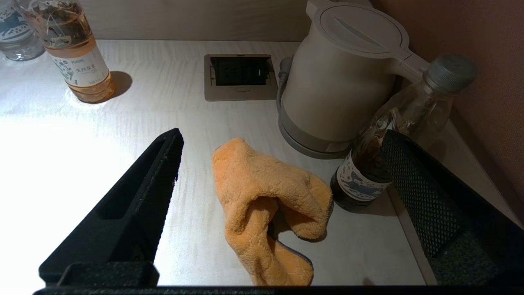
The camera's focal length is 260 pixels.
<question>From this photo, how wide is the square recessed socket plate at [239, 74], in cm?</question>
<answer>approx. 8.8 centimetres</answer>
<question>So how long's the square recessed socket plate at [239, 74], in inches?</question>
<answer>approx. 5.4 inches</answer>
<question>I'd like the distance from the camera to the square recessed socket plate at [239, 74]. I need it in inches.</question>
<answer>approx. 19.7 inches</answer>
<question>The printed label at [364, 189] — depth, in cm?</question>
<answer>approx. 32.0 centimetres</answer>
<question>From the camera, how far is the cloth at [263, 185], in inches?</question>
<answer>approx. 10.5 inches</answer>
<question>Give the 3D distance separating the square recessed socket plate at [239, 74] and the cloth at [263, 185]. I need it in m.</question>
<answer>approx. 0.298 metres</answer>
